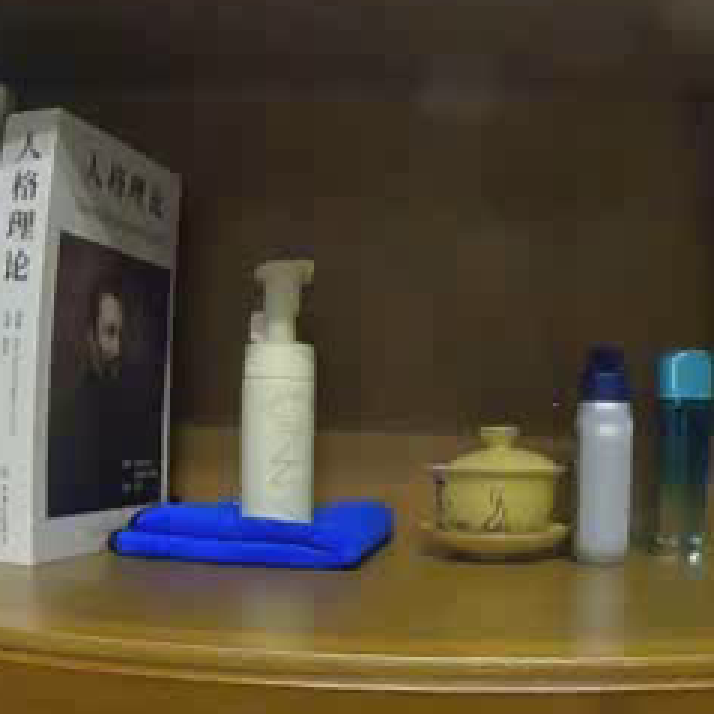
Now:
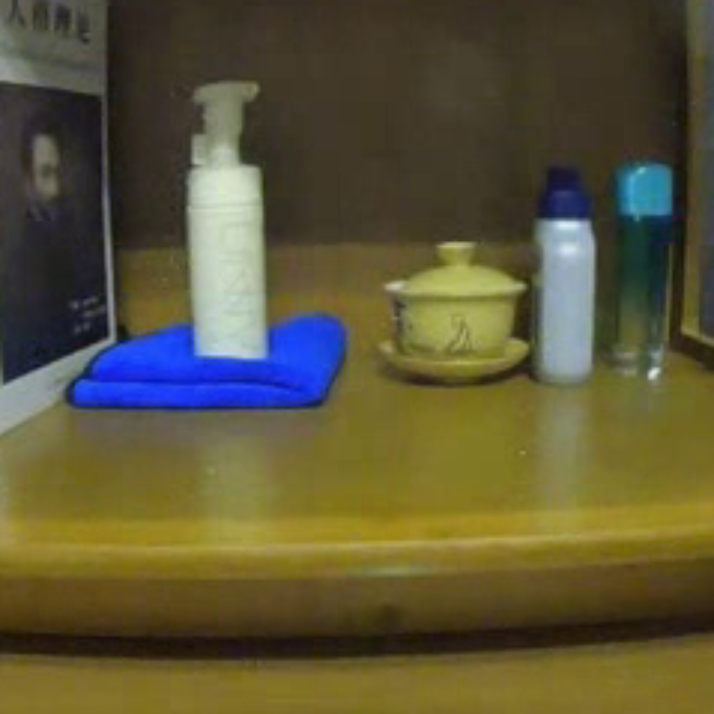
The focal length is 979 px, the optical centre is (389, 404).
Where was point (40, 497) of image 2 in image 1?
[75, 613]
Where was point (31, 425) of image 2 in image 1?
[72, 561]
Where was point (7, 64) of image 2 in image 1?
[81, 220]
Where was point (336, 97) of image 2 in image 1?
[392, 289]
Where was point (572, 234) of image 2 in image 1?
[611, 415]
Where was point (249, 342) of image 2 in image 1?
[293, 509]
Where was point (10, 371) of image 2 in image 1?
[56, 509]
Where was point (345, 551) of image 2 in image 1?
[349, 669]
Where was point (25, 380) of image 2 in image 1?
[70, 520]
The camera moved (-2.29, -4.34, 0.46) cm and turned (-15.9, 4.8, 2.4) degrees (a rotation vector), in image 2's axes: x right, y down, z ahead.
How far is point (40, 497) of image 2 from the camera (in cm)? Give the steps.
In image 1: (75, 613)
Lens distortion: too large to triangulate
Depth ≈ 36.4 cm
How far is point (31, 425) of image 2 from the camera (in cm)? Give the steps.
In image 1: (72, 561)
Lens distortion: too large to triangulate
Depth ≈ 46.5 cm
